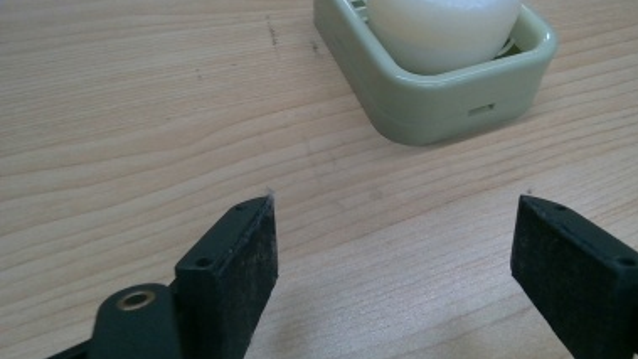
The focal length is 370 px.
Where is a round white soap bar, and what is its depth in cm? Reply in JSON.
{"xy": [441, 34], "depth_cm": 14.6}
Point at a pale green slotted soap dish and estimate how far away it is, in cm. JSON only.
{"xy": [425, 110], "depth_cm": 15.0}
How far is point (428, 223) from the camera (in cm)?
14.6
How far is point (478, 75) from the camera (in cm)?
14.7
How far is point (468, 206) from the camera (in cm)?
15.1
